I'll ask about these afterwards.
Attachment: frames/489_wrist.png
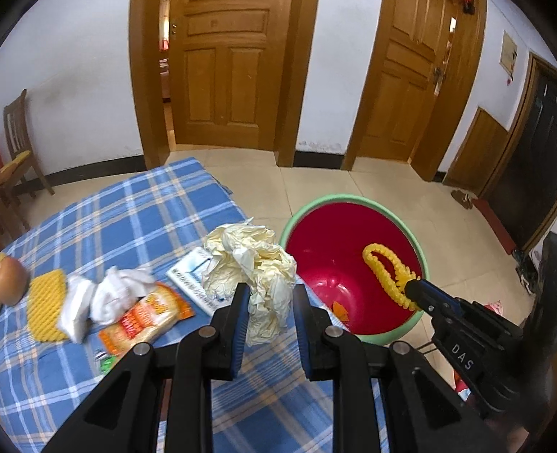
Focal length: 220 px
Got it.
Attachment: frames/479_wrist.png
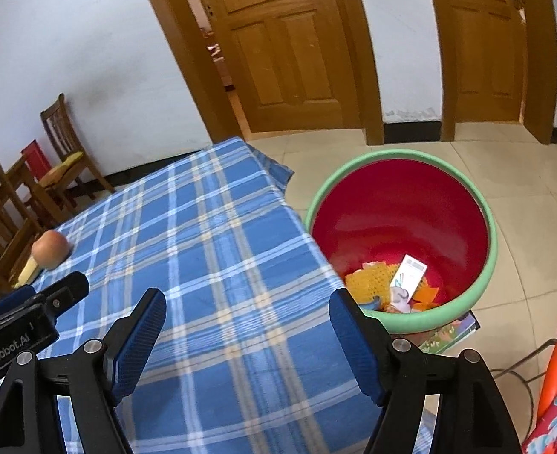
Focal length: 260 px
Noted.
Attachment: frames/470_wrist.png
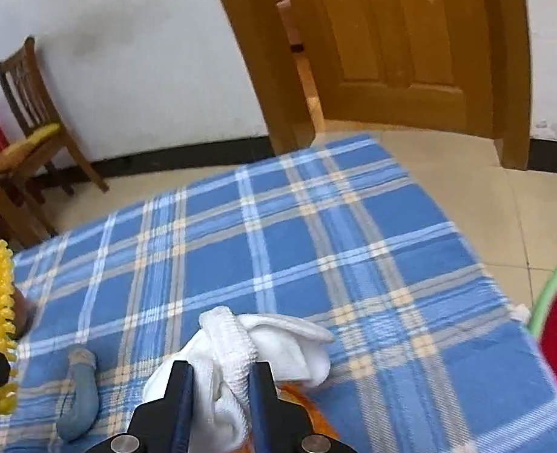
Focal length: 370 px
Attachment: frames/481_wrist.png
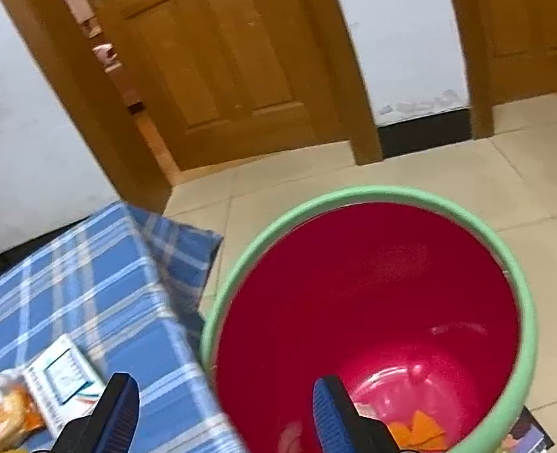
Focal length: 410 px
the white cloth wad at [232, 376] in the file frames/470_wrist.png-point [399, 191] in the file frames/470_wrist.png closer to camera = the white cloth wad at [232, 376] in the file frames/470_wrist.png
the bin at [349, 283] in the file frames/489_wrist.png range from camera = 515 mm
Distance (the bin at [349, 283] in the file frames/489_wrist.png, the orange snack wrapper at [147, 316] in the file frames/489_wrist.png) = 459 mm
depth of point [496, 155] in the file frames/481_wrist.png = 1229 mm
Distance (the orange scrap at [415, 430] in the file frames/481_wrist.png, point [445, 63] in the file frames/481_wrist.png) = 1172 mm
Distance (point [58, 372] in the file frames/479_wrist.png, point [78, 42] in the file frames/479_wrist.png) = 1882 mm
